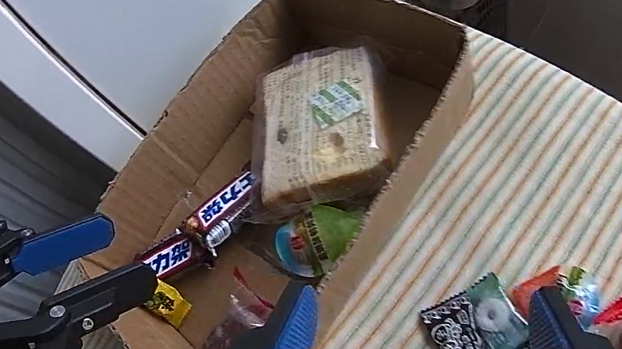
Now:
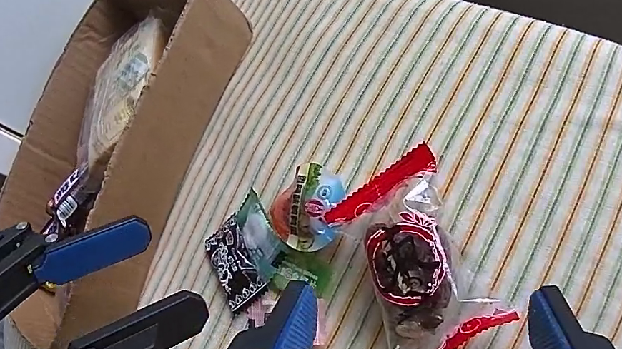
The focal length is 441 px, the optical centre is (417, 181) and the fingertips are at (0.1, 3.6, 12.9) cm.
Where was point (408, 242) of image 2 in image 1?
out of view
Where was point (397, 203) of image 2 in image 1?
out of view
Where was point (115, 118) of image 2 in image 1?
[315, 152]
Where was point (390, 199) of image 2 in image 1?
out of view
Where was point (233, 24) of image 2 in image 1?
[470, 90]
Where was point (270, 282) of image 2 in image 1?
out of view
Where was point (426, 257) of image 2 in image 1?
out of view
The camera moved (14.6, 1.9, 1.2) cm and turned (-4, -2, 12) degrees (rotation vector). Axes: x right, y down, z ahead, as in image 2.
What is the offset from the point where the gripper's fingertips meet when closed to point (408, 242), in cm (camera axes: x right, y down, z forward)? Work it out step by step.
Match in image 1: out of view, so can't triangulate
Estimated depth ≈ 16.9 cm
Right of the camera = (x - centre x) * depth / focal length = (408 - 417) * 16.9 / 441 = -0.3 cm
Down from the camera = (y - centre y) * depth / focal length = (242 - 181) * 16.9 / 441 = 2.3 cm
Offset = (right, down, depth) - fingertips = (-0.3, 2.3, 16.9) - (0.1, 3.6, 12.9) = (-0.4, -1.3, 4.0) cm
Would the fingertips close on that exact spot? no
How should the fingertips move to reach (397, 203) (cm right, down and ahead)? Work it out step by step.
Match in image 1: out of view, so can't triangulate
Estimated depth ≈ 18.0 cm
Right of the camera = (x - centre x) * depth / focal length = (397 - 417) * 18.0 / 441 = -0.8 cm
Down from the camera = (y - centre y) * depth / focal length = (203 - 181) * 18.0 / 441 = 0.9 cm
Offset = (right, down, depth) - fingertips = (-0.8, 0.9, 18.0) - (0.1, 3.6, 12.9) = (-0.9, -2.7, 5.1) cm
Would the fingertips close on that exact spot? no
